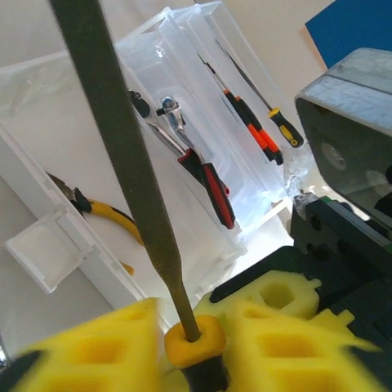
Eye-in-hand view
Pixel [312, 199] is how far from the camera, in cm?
Maybe 14.0cm.
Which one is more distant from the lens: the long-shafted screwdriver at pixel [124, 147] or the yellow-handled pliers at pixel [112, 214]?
It's the yellow-handled pliers.
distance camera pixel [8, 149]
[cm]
Close to 23.0cm.
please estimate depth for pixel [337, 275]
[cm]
I'd estimate 11.3cm.
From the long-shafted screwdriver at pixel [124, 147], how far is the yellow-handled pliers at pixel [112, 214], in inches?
roughly 11.1in
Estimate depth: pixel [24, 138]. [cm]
That's 30.1cm.
